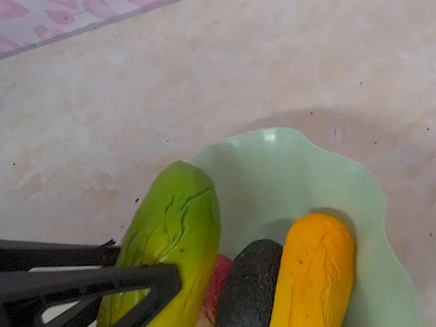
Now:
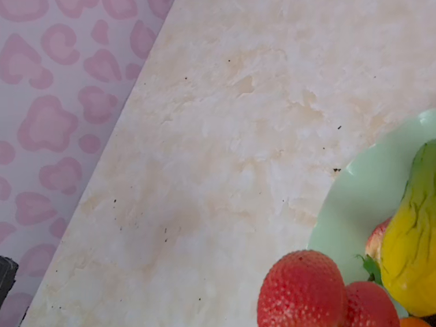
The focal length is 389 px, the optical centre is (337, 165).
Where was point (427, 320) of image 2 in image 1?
out of view
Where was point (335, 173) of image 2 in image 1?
hidden
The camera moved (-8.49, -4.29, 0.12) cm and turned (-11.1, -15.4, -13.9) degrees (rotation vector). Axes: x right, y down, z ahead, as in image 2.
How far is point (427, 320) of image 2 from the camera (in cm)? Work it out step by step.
Same point in image 1: out of view, so can't triangulate
Depth by eye ≈ 26.1 cm
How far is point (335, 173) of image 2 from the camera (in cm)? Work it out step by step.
Same point in image 1: hidden, so can't triangulate
Depth by eye ≈ 39.9 cm
